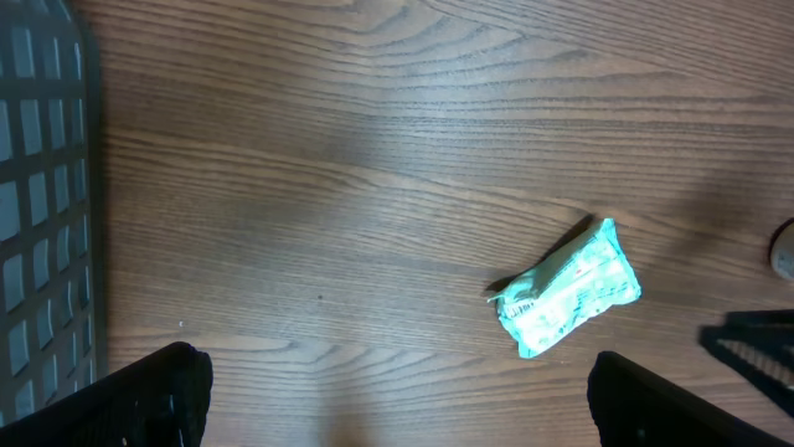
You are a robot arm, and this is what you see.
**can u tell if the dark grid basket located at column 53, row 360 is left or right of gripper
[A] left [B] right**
A

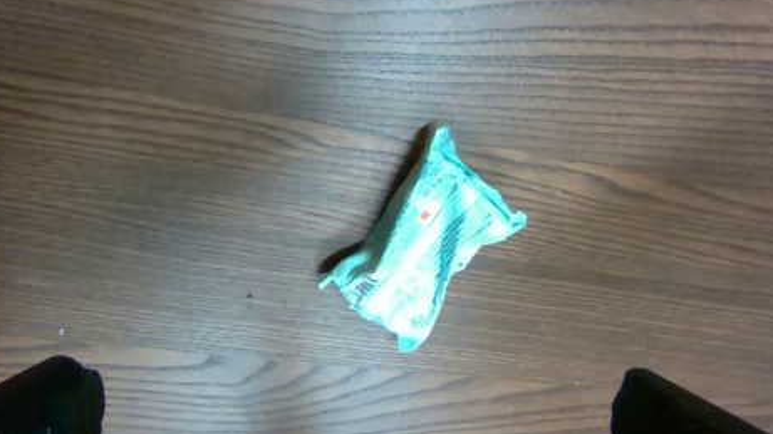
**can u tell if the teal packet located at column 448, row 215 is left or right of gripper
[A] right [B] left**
A

